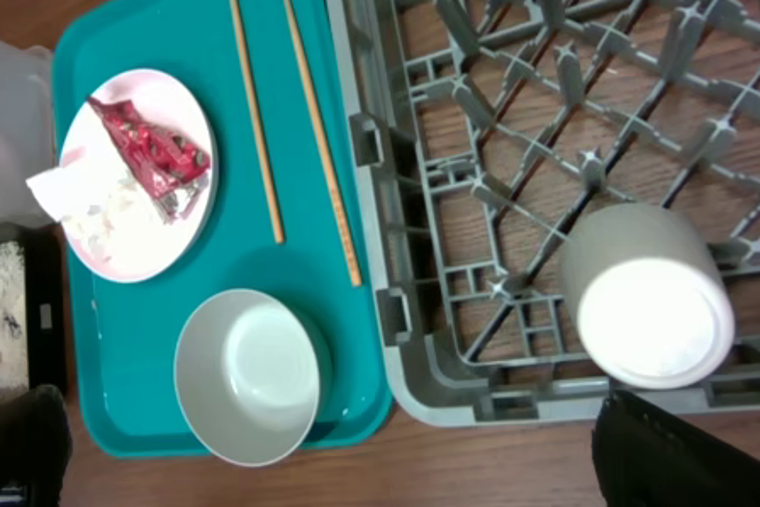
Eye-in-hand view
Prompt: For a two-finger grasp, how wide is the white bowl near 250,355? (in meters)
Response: Around 0.118 m across.

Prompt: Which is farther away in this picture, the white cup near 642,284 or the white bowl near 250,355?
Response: Looks like the white bowl.

